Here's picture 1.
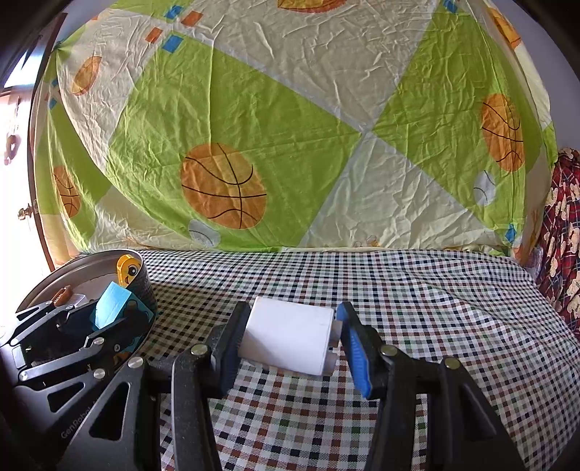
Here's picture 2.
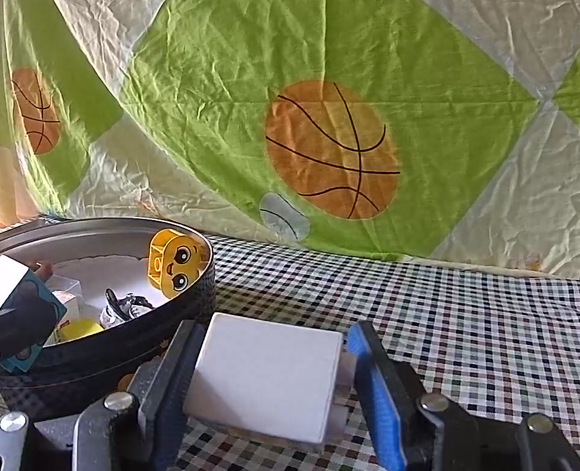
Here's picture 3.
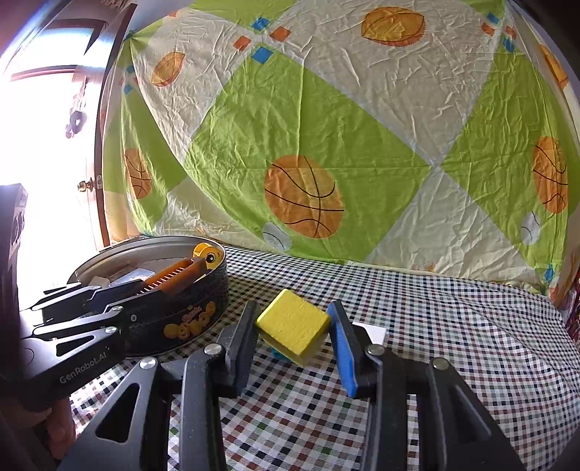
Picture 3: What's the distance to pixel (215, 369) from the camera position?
6.6 cm
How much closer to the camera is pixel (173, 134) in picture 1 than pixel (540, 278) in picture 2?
6.3 cm
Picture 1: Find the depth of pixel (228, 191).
35.6 cm
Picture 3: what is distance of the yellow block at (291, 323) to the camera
9.8 cm
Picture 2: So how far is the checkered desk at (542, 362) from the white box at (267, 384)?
27.9 cm
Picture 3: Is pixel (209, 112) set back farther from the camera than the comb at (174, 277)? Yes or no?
Yes
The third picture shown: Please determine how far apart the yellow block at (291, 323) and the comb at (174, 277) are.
12.4 cm
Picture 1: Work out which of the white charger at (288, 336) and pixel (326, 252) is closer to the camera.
The white charger at (288, 336)
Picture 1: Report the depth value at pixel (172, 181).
35.0 cm
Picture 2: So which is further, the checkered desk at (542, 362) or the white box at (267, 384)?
The checkered desk
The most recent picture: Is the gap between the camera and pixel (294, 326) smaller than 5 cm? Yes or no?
No
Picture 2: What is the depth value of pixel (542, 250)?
37.0 cm
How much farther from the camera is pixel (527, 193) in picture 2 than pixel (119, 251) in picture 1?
4.7 cm
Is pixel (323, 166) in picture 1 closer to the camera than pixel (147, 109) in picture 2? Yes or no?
Yes
